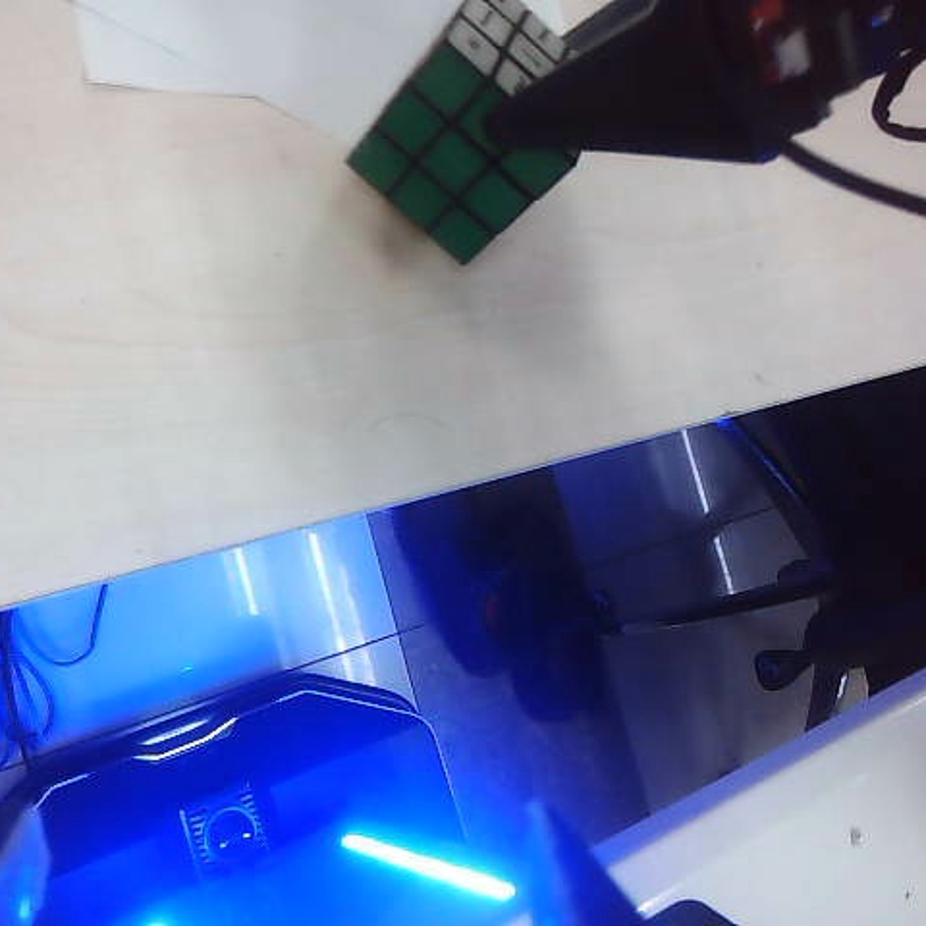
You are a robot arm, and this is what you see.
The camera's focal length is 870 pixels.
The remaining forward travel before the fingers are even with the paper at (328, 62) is 0.31 m.
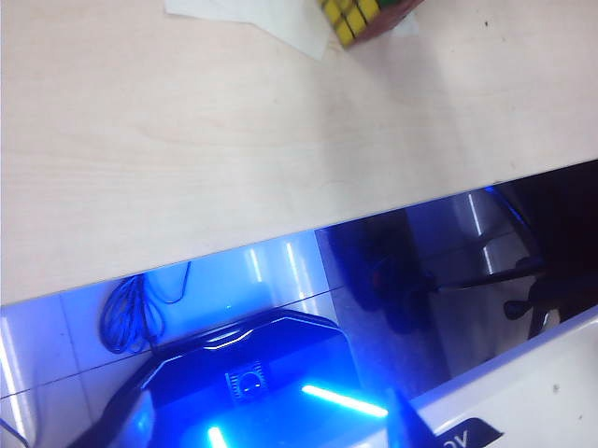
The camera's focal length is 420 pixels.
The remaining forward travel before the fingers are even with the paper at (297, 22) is 0.30 m.
